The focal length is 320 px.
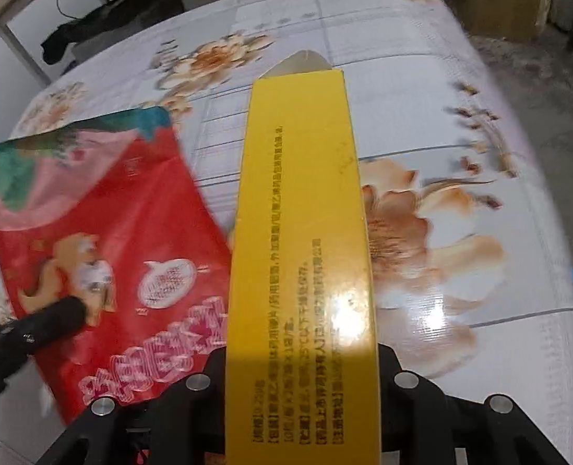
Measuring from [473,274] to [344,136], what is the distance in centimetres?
9.0

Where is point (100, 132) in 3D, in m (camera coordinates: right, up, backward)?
(-0.113, 0.061, -0.165)

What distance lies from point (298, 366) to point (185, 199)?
13.8cm

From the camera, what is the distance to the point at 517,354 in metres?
0.104

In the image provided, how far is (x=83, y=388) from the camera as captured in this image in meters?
0.136

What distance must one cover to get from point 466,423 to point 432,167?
12.9cm

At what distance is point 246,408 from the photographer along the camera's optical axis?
6.7cm

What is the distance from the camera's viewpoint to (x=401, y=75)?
0.643 feet

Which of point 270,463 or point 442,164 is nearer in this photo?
point 270,463

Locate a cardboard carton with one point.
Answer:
(501,1)

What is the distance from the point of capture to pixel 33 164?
139 millimetres

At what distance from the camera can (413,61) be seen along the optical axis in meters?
0.201

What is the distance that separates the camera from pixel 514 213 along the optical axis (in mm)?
134

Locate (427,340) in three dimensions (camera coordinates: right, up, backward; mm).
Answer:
(58, -45, -119)

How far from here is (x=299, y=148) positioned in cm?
8.5

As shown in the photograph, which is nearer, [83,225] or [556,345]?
[556,345]

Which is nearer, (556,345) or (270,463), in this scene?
(270,463)

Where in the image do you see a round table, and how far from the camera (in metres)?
[407,30], 0.225 metres

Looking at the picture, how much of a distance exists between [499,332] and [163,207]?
0.186 meters
